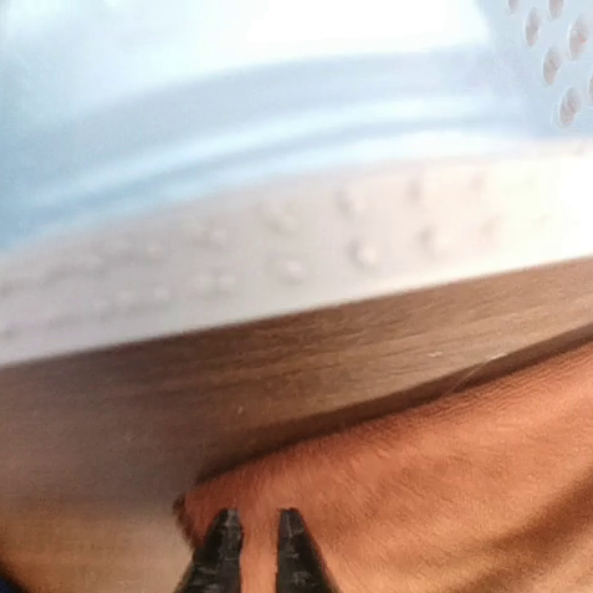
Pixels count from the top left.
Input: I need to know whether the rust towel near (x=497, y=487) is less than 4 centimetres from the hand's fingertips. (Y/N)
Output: N.
